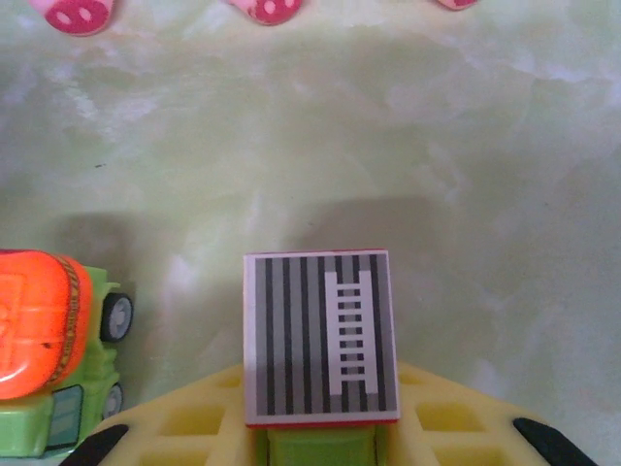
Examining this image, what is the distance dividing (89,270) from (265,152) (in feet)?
0.19

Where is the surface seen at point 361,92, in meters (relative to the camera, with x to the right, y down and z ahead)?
(0.015, -0.044, 0.118)

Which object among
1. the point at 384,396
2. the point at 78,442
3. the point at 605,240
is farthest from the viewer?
the point at 605,240

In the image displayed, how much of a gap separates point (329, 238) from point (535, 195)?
0.06 metres

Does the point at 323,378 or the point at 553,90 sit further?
the point at 553,90

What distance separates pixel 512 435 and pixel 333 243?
6.3cm

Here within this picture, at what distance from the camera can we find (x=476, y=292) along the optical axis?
105 millimetres

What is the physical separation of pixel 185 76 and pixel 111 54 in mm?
27

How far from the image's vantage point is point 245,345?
63 millimetres

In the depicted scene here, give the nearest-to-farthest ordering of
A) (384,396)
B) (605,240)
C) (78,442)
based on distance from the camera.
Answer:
(384,396), (78,442), (605,240)

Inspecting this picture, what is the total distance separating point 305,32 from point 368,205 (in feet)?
0.20

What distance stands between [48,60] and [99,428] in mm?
121

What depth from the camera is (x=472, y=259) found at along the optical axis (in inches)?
4.20

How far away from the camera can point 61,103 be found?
0.394 ft

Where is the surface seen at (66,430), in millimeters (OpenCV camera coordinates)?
(-54, 43, 81)

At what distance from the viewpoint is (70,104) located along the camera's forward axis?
12.0cm

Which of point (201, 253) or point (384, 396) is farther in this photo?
point (201, 253)

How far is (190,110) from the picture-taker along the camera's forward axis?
4.67 inches

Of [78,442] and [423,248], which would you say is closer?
[78,442]

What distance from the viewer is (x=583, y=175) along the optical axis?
11.1 cm

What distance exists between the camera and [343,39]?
0.403ft

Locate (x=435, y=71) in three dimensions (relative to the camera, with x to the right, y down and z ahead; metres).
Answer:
(0.039, -0.052, 0.120)

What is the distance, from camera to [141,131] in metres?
0.12
